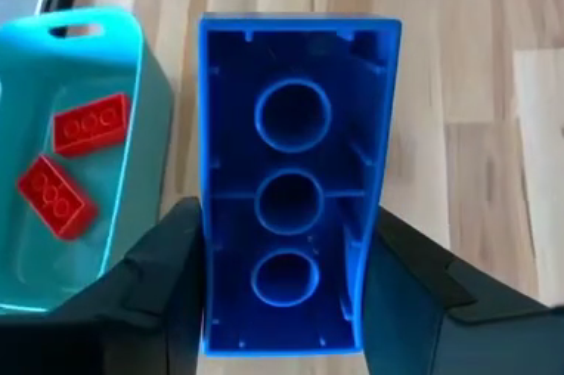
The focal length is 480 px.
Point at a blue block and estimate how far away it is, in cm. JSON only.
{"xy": [297, 74], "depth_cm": 7.8}
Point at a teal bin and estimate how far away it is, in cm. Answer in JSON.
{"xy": [12, 270], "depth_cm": 35.9}
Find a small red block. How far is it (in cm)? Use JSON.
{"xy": [55, 195], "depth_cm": 35.8}
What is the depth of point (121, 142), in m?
0.37
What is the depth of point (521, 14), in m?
0.31
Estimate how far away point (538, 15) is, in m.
0.31
